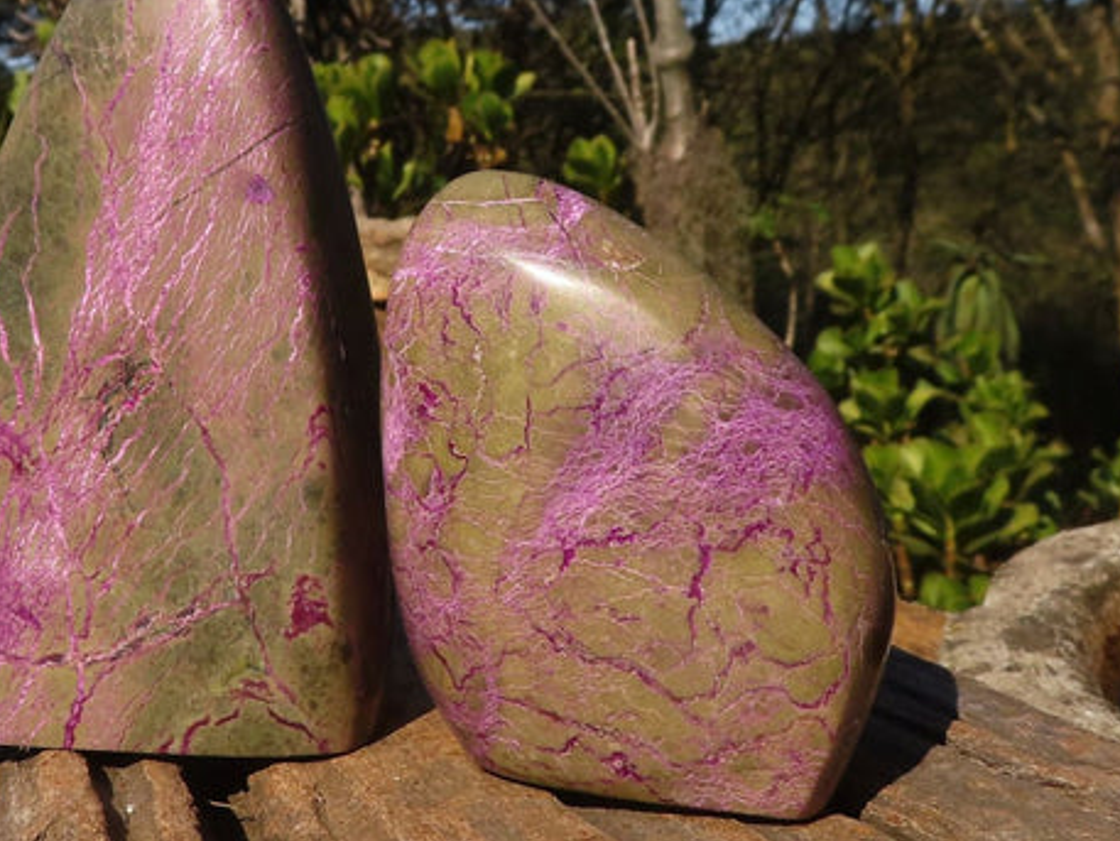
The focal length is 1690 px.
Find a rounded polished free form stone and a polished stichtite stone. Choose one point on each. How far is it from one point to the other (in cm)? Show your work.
Rounded polished free form stone: pixel (623, 516), depth: about 29.3 cm
Polished stichtite stone: pixel (158, 393), depth: about 31.7 cm
Difference in the image plane: about 8.7 cm
Depth difference = 31.7 - 29.3 = 2.4 cm
Straight-line distance = sqrt(difference in the image plane^2 + depth difference^2) = sqrt(8.7^2 + 2.4^2) = 9.0 cm
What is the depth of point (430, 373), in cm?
30.0
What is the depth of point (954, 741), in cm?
31.8
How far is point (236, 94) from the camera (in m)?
0.315
